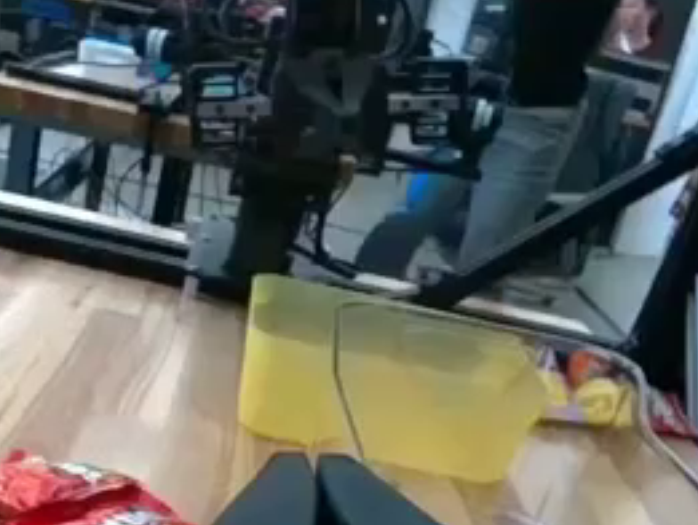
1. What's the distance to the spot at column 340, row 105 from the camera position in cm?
56.9 centimeters
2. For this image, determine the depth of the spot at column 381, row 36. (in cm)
59.7 centimeters
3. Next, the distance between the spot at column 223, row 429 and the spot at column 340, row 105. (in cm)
21.8 centimeters
